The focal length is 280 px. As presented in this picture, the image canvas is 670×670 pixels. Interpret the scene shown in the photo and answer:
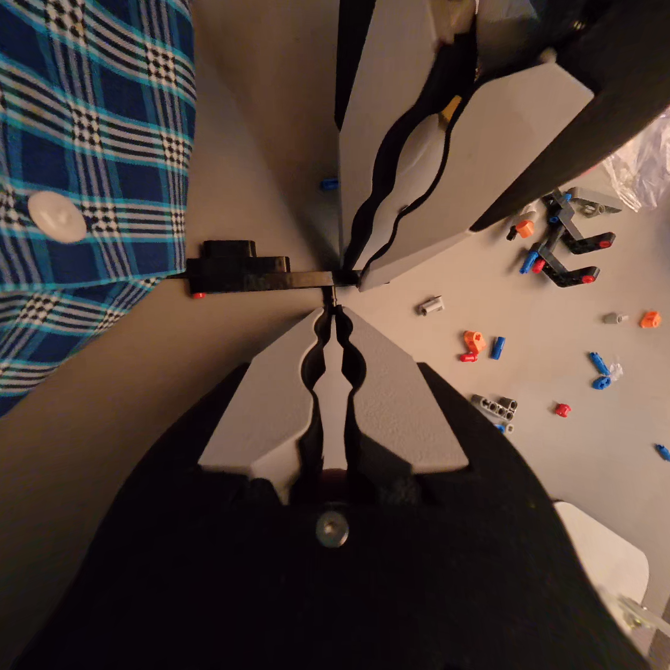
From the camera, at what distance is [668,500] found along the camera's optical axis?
267mm

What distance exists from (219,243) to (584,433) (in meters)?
0.298

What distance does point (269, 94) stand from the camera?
0.141 m

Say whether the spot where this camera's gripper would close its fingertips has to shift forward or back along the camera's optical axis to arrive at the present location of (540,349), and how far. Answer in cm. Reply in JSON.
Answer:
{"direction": "forward", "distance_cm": 5.5}

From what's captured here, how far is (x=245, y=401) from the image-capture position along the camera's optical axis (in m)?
0.079

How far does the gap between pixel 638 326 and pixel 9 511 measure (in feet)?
1.387

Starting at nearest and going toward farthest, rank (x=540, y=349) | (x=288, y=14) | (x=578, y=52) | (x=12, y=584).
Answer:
1. (x=578, y=52)
2. (x=12, y=584)
3. (x=288, y=14)
4. (x=540, y=349)

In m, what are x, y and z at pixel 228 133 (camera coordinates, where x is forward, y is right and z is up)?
(0.136, -0.052, 0.098)

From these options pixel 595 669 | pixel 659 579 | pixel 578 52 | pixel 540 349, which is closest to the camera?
pixel 595 669

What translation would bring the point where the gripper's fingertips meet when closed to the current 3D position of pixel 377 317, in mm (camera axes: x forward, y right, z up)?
(14, 24, -5)

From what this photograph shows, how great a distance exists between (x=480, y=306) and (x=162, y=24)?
0.194 m

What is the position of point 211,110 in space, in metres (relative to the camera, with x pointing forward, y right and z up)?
(0.134, -0.059, 0.107)

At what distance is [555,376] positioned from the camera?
0.214 metres

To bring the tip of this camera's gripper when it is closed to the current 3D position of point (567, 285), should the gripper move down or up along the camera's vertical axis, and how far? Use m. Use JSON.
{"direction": "up", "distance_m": 0.019}

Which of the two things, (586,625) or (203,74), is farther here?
(203,74)

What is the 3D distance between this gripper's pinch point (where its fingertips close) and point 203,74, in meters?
0.126

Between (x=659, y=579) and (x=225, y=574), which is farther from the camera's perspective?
(x=659, y=579)

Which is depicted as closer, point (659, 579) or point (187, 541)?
point (187, 541)

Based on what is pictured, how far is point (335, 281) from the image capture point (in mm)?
150

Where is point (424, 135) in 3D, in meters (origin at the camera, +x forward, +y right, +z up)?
(0.130, 0.041, 0.092)

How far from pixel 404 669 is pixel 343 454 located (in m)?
0.130

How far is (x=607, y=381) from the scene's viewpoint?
227 mm

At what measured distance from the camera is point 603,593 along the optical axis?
229mm

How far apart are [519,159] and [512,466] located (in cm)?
8.1

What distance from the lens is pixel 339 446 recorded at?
0.531 feet

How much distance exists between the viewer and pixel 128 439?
0.424 feet

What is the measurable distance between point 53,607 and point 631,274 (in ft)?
1.393
